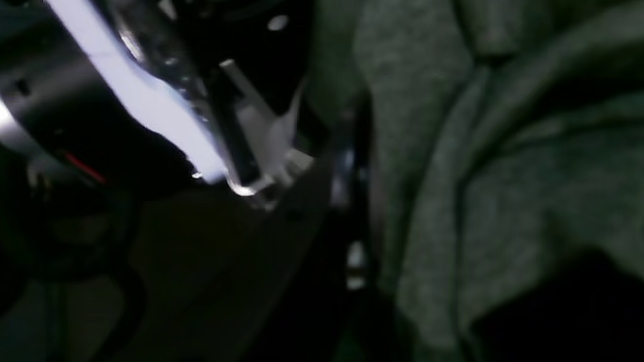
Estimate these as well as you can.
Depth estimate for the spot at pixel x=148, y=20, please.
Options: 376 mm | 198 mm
198 mm
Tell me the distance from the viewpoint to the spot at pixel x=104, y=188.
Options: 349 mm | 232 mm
232 mm
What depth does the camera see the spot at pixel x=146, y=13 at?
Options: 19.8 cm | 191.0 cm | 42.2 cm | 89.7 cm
19.8 cm
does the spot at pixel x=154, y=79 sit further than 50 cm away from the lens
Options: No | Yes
No
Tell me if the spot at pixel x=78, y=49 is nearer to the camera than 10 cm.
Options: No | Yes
No
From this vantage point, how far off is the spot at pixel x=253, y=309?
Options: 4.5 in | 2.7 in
2.7 in
